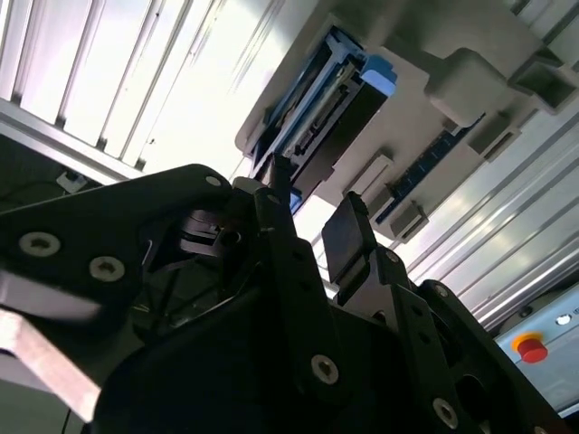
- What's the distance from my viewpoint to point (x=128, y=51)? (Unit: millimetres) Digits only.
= 303
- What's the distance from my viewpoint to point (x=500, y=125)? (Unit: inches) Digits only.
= 12.2
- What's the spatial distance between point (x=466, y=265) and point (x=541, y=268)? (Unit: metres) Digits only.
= 0.093
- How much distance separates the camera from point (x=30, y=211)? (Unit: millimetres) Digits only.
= 69
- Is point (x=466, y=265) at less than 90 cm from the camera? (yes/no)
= Yes
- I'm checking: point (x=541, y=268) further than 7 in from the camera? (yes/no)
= Yes
